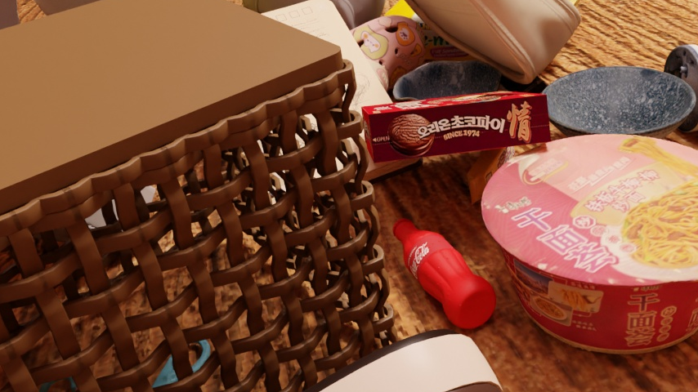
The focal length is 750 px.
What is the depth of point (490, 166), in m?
0.666
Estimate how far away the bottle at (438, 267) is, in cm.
54.8
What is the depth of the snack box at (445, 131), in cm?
62.4
